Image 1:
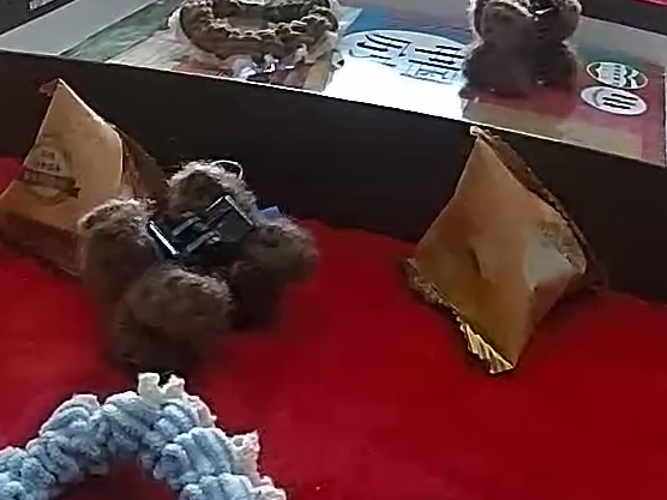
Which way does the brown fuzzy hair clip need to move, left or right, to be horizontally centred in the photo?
right
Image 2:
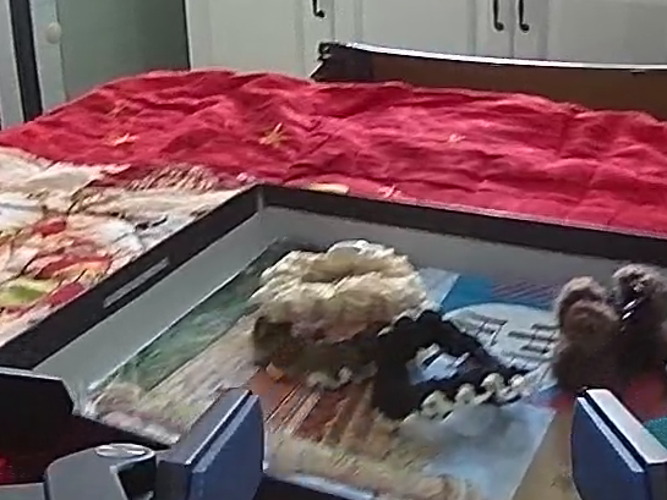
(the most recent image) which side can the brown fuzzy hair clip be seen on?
right
